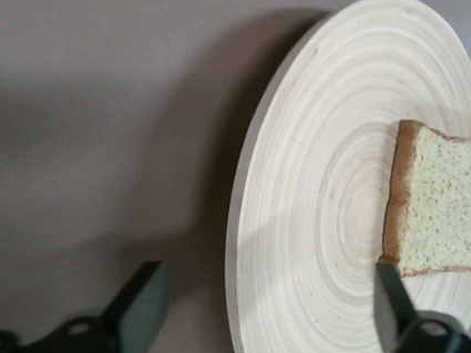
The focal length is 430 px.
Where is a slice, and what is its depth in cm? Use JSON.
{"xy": [450, 218], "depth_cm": 34.6}
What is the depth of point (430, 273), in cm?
33.7
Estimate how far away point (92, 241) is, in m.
0.188
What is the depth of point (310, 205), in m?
0.265
